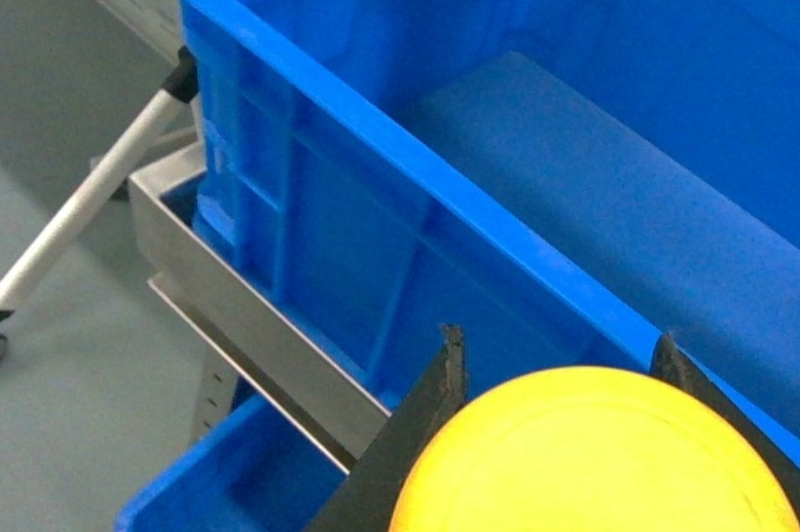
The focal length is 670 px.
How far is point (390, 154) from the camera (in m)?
0.215
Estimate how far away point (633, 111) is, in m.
0.526
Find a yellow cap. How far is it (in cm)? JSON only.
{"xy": [576, 482], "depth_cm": 6.1}
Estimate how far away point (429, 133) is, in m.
0.468
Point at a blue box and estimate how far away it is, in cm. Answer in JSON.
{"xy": [516, 109], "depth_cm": 51.0}
